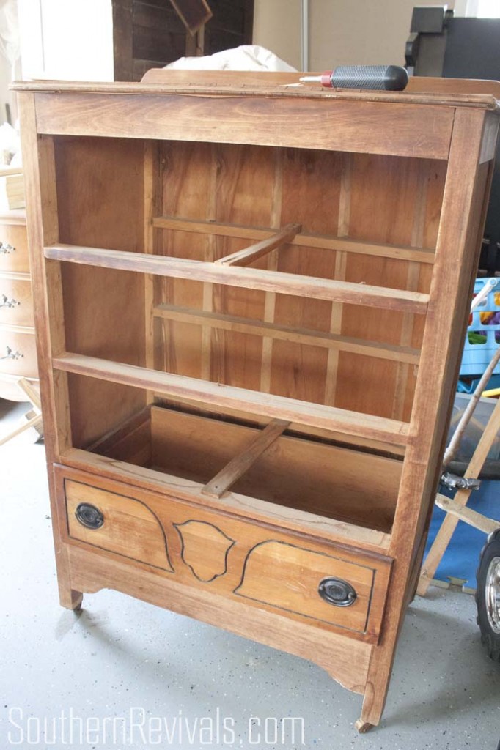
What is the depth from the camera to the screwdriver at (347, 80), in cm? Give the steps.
Opposite edges: (299, 78), (408, 78)
True size across the view ≈ 19.3 cm
Apparent size = 408 − 299 = 109 px
Focal length ≈ 630 px
Depth = focal length × true size ÷ apparent size = 630 × 19.3 ÷ 109 = 111.6 cm
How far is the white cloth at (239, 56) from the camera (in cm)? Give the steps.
Opposite edges: (165, 66), (296, 68)
True size across the view ≈ 39.3 cm
Apparent size = √((296 − 165)² + (68 − 66)²) = 131 px
Depth = focal length × true size ÷ apparent size = 630 × 39.3 ÷ 131 = 189.0 cm
